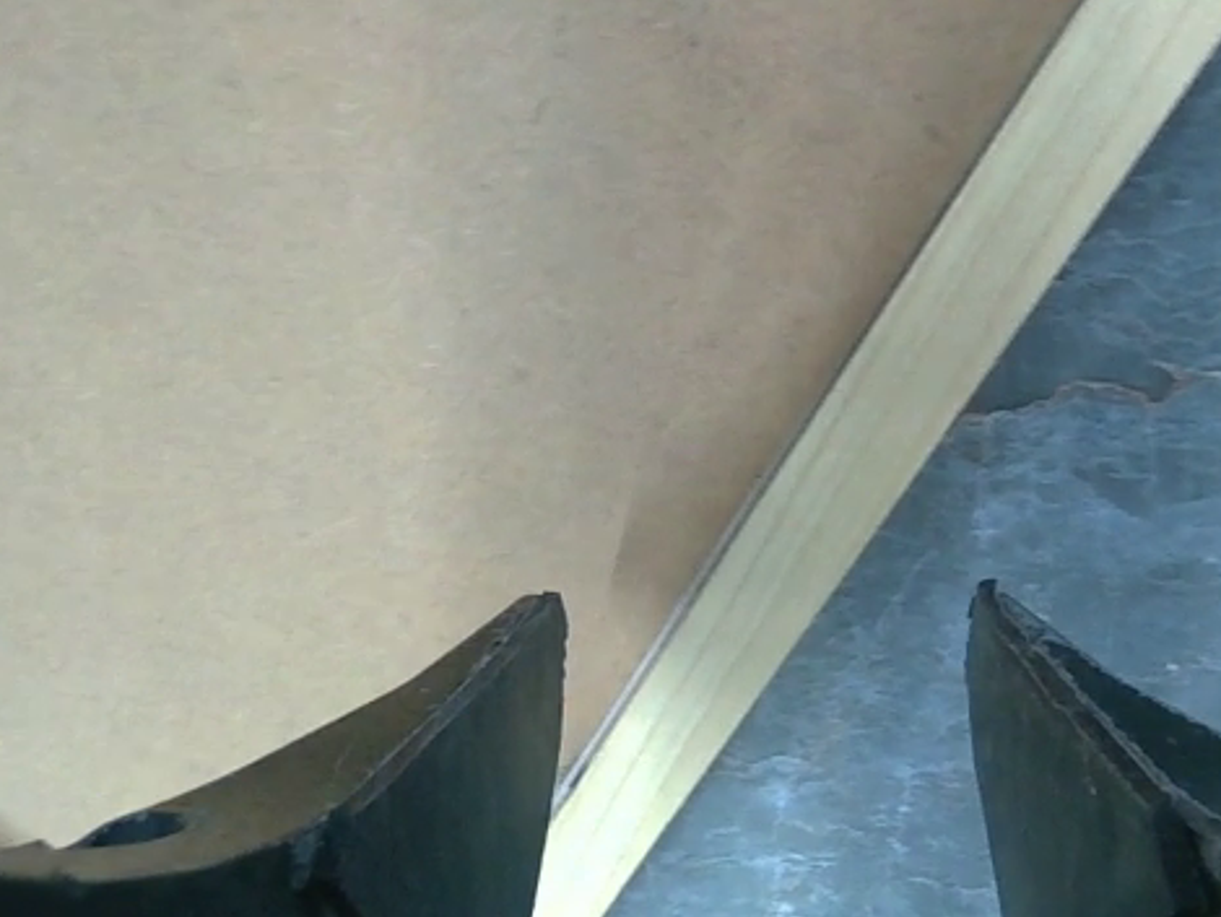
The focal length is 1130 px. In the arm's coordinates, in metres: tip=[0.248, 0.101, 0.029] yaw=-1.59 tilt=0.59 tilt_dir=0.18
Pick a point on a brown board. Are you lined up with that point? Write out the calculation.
Brown board: pixel (302, 219)
Where the gripper would land: (780, 569)
Offset right in the image ≈ -0.071 m
Offset up in the image ≈ 0.050 m
Image right, in the arm's axes = (cos(yaw), sin(yaw)) = (cos(-1.59), sin(-1.59)) = (-0.019, -1.000)
Image up, in the arm's axes = (-sin(yaw), cos(yaw)) = (1.000, -0.019)
Move = offset right × image right + offset up × image up = -0.071 × (-0.019, -1.000) + 0.050 × (1.000, -0.019) = (0.051, 0.070) m
Goal = tip + move = (0.248, 0.101) + (0.051, 0.070) = (0.299, 0.171) m
Distance to move = √(0.051² + 0.070²) = 0.087 m
Lined up (within 0.02 m)? 0.087 ≥ 0.02, so no
